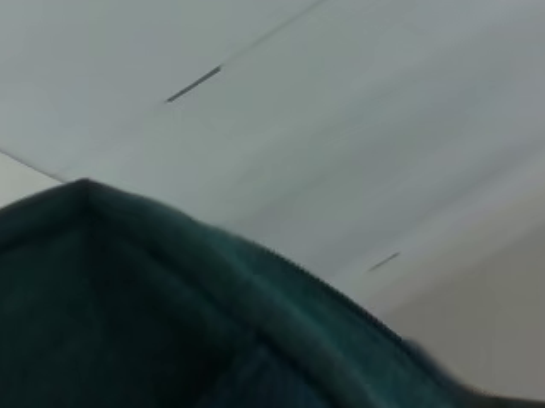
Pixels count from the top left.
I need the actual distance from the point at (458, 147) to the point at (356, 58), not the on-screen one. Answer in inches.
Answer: My estimate is 13.3 inches.
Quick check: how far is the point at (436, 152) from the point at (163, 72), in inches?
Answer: ~18.7 inches
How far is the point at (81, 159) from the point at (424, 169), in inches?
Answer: It's about 19.1 inches.
